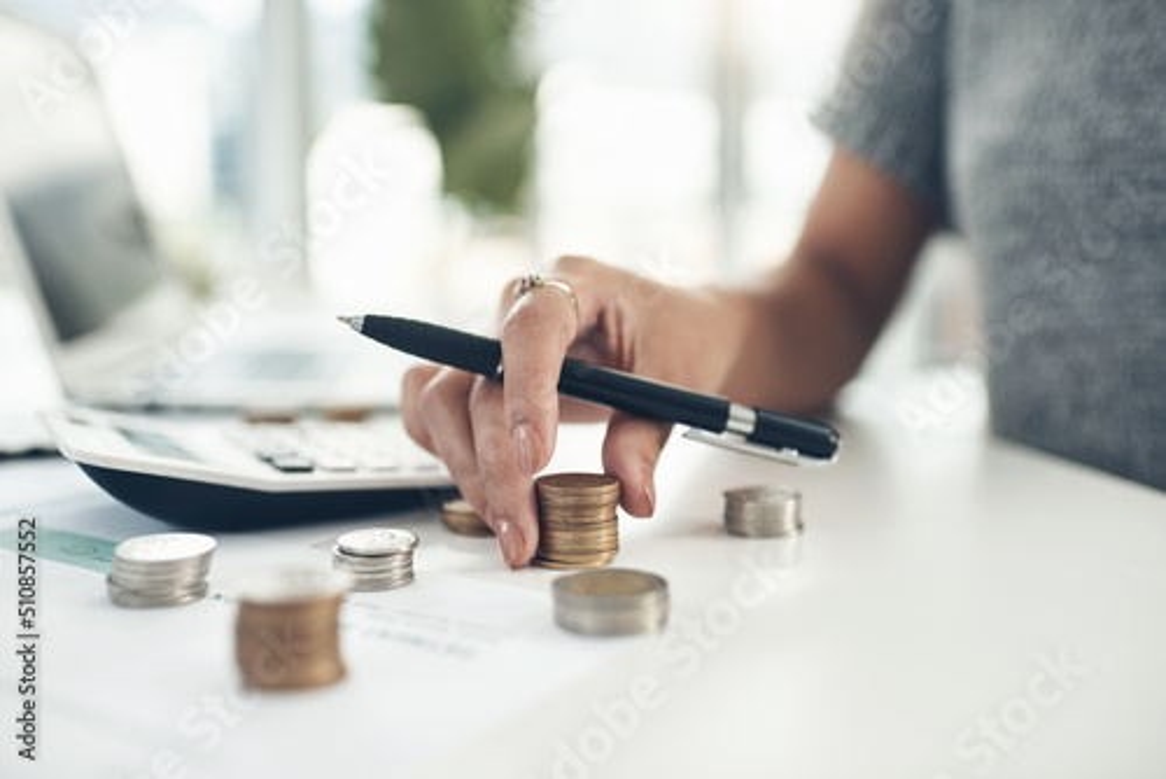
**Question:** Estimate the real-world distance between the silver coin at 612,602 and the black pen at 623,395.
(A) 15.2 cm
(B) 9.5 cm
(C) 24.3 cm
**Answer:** (B) 9.5 cm

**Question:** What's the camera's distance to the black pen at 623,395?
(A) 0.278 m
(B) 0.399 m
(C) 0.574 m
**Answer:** (B) 0.399 m

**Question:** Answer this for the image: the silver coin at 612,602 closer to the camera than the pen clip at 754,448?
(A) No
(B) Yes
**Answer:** (B) Yes

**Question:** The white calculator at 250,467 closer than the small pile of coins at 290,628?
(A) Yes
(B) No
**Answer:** (B) No

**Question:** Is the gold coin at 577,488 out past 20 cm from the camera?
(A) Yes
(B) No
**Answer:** (A) Yes

